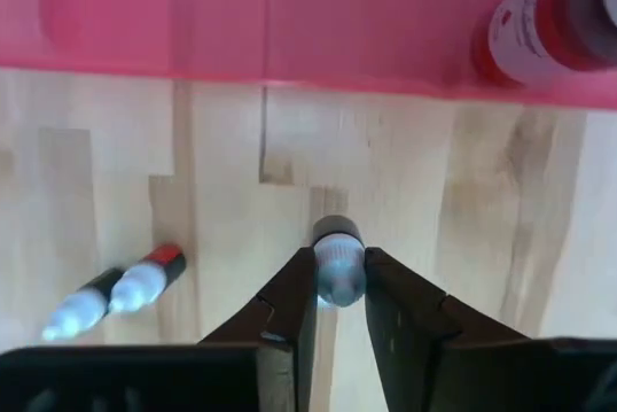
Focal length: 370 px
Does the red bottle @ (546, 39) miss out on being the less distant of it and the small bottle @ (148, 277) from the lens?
No
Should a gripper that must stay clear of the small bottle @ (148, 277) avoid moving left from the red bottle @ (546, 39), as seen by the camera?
Yes
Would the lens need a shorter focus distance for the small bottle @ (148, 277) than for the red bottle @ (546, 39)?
No
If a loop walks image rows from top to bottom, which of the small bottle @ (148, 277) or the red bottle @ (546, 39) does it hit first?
The red bottle
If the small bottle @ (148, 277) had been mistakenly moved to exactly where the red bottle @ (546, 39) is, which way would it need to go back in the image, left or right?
Left
